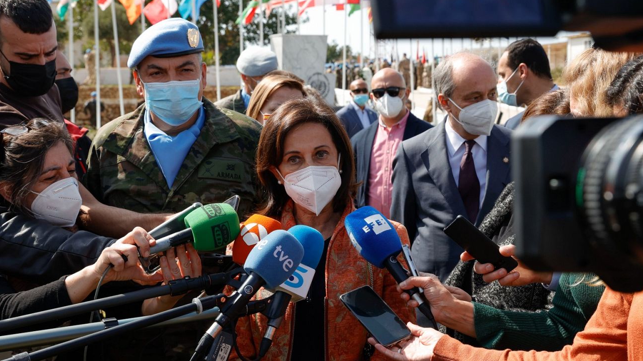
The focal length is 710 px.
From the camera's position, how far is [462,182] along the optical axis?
4.38 meters

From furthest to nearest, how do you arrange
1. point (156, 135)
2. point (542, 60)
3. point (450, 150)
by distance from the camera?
point (542, 60) → point (450, 150) → point (156, 135)

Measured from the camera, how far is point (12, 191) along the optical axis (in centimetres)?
293

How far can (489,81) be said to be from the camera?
487 cm

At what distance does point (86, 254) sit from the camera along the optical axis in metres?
2.78

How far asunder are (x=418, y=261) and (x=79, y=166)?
200 centimetres

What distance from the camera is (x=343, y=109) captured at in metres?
8.36

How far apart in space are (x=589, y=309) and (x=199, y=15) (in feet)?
150

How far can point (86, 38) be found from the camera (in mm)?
45334

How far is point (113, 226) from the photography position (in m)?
3.10

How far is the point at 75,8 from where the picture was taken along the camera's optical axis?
4414 cm

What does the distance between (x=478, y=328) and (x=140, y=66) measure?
206 centimetres

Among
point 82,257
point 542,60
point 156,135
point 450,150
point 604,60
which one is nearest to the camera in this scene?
point 604,60

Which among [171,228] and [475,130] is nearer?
[171,228]

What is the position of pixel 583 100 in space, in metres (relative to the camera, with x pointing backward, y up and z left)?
(-2.29, 0.26, -0.85)

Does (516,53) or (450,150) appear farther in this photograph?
(516,53)

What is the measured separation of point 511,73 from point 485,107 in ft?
5.78

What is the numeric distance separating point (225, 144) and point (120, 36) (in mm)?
37713

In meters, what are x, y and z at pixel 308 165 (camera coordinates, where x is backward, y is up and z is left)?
(-3.05, 0.06, 0.06)

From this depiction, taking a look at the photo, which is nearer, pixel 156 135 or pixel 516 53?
pixel 156 135

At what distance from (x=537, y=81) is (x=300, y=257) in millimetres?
4385

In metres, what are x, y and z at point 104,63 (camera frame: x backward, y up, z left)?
(-45.38, 7.36, 13.65)

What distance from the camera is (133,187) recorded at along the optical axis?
3287mm
